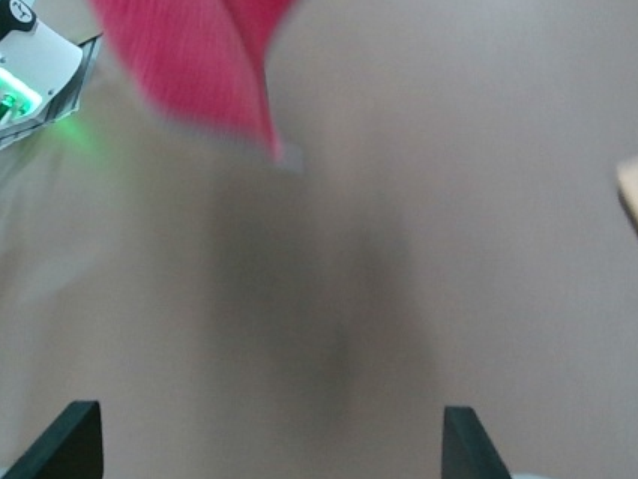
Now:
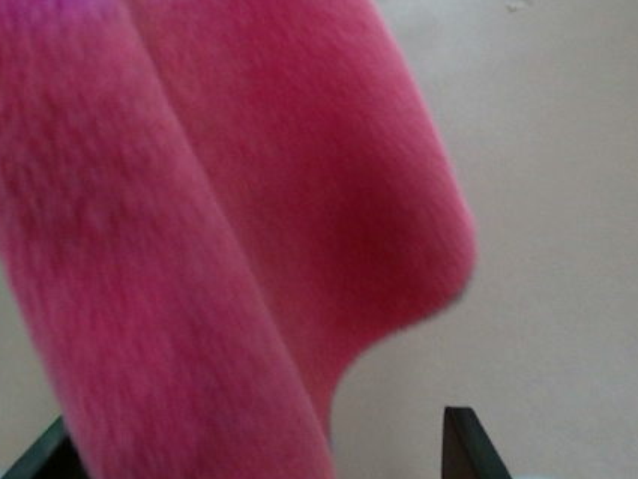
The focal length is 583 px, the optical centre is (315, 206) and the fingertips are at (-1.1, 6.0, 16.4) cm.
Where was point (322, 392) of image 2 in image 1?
[257, 52]
